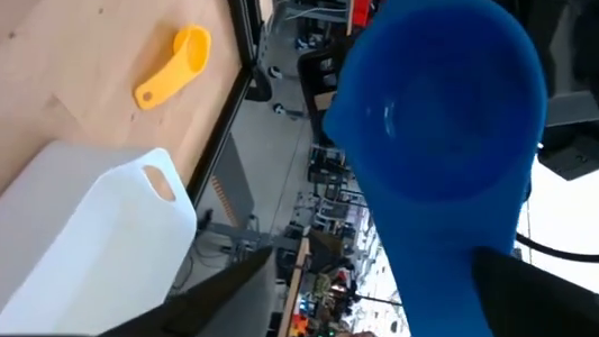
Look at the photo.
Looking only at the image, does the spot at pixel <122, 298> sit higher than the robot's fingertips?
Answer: No.
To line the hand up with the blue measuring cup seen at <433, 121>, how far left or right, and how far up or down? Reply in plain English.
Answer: 1.8 centimeters right and 3.9 centimeters up to line up with the blue measuring cup seen at <433, 121>.
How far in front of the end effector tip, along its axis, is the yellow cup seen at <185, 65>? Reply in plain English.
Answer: Still 33.1 centimeters.
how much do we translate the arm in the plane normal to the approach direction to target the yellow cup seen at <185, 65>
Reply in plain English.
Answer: That's 18.0 centimeters left and 5.3 centimeters up.
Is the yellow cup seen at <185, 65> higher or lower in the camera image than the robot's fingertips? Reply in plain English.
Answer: The yellow cup seen at <185, 65> is higher in the camera image.
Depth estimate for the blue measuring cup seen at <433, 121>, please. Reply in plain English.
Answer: I'd estimate 11.0 centimeters.
